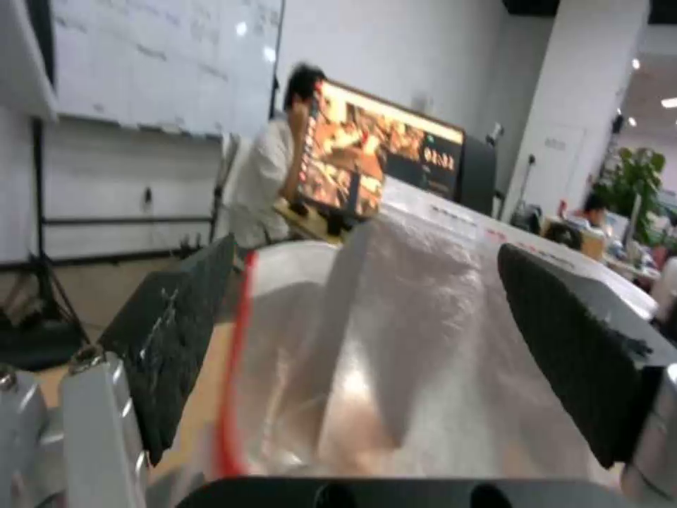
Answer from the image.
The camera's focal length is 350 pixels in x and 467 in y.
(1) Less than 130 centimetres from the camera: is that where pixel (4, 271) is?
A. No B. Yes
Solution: A.
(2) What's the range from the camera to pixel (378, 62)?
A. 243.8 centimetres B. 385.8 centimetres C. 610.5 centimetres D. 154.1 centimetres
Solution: B.
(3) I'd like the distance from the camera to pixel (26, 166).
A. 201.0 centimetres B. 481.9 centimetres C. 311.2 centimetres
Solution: A.
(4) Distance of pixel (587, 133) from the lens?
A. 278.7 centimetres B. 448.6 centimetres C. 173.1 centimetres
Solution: B.
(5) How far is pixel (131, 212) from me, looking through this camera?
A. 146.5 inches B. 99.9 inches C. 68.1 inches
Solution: B.
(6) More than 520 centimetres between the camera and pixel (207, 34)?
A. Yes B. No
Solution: B.
